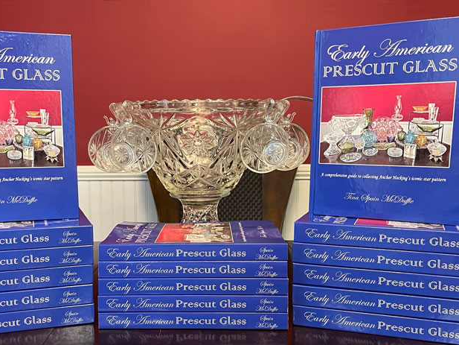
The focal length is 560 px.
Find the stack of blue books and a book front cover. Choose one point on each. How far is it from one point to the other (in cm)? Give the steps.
Stack of blue books: pixel (408, 277), depth ≈ 72.7 cm
Book front cover: pixel (393, 121), depth ≈ 75.6 cm
Difference in the image plane ≈ 20.7 cm
Depth difference = 75.6 - 72.7 = 2.9 cm
Straight-line distance = √(difference in the image plane² + depth difference²) = √(20.7² + 2.9²) = 20.9 cm
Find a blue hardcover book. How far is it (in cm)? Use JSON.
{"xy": [414, 234], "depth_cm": 72.2}
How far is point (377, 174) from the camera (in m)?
0.773
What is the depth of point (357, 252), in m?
0.746
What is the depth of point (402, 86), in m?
0.749
